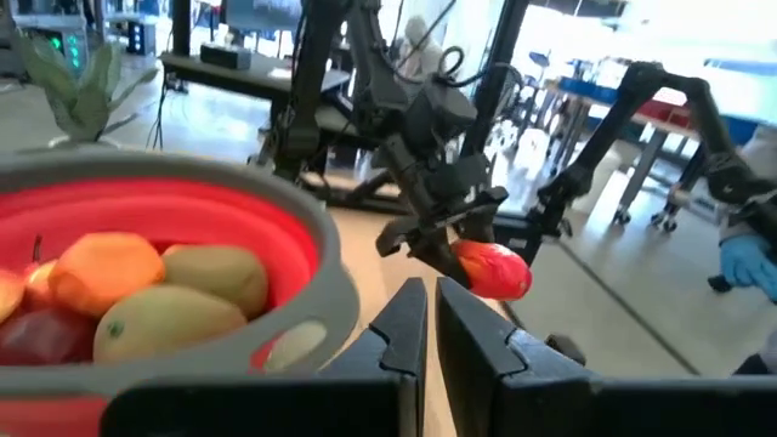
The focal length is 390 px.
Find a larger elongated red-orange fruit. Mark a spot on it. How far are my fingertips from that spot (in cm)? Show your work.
Where the fingertips would meet: at (428, 291), depth ≈ 11.0 cm
Larger elongated red-orange fruit: at (498, 271), depth ≈ 41.7 cm
Forward = object depth - fingertip depth = 41.7 - 11.0 = 30.7 cm
Right of the fingertips ≈ 10.3 cm
Down from the fingertips ≈ 3.3 cm
Straight-line distance = √(forward² + right² + down²) = √(30.7² + 10.3² + 3.3²) = 32.5 cm
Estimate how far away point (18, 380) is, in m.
0.108
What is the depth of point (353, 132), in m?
1.163
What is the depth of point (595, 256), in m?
3.040
